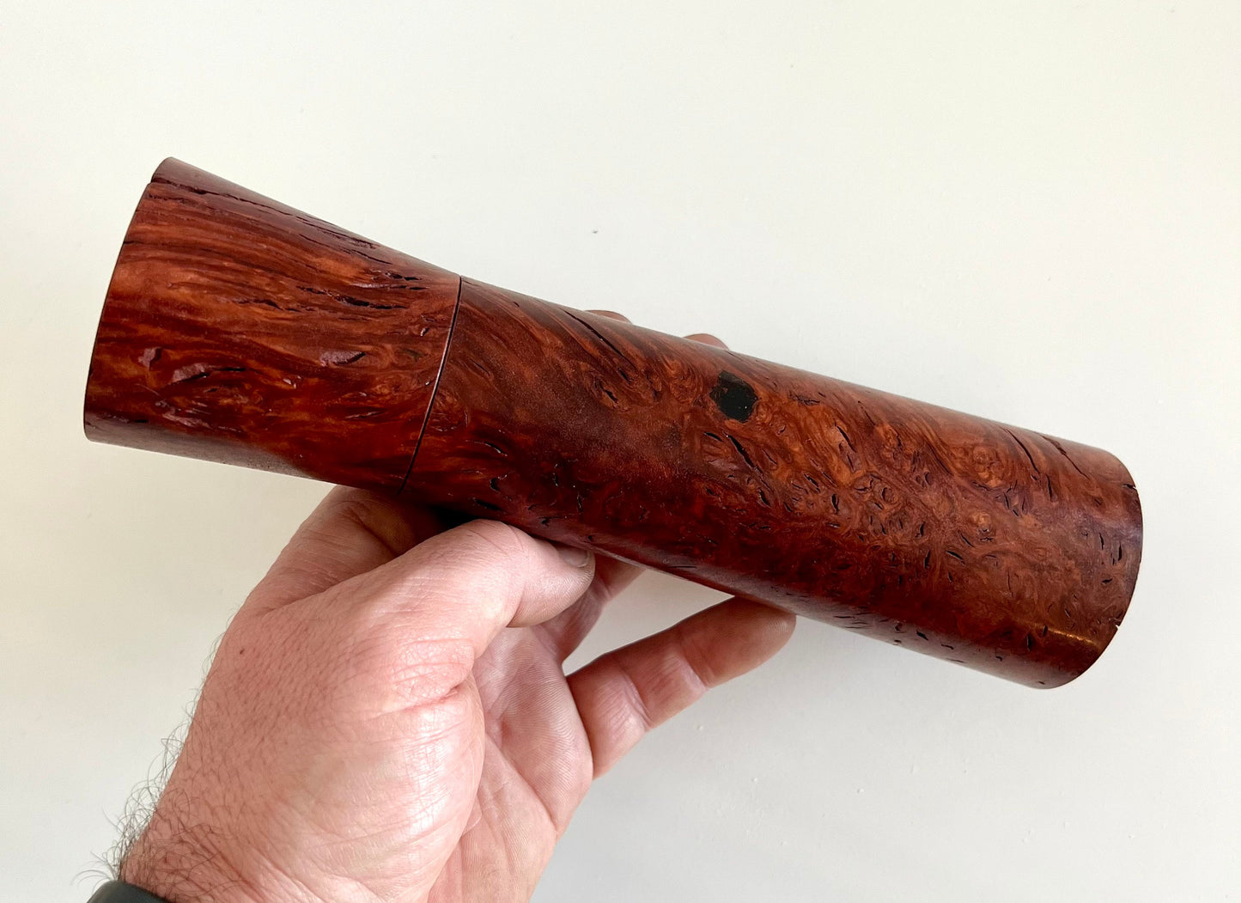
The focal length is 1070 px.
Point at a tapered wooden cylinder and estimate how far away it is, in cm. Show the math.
Pixel: (607, 436)
Endpoints: (108, 295), (1128, 585)
Apparent span = sqrt((1128 - 108)^2 + (585 - 295)^2) = 1060 px
True span ≈ 25.5 cm
Distance from the camera = focal length * true span / apparent span = 1070 * 25.5 / 1060 = 25.7 cm
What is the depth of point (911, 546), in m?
0.271
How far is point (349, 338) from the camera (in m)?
0.236
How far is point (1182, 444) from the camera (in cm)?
34.4
